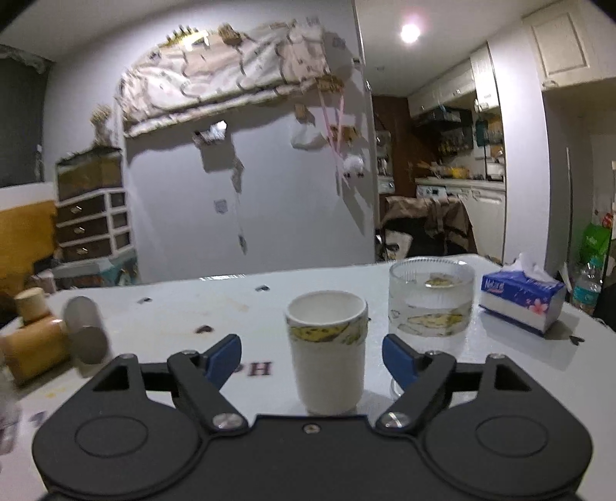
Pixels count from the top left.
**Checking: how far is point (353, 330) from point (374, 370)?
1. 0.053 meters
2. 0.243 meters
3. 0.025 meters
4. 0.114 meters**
4

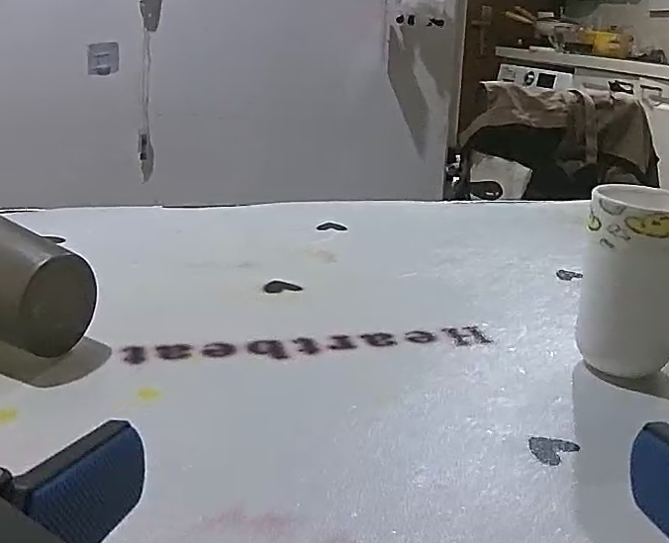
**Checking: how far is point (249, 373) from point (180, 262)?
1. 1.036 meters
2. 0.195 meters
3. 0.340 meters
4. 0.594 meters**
2

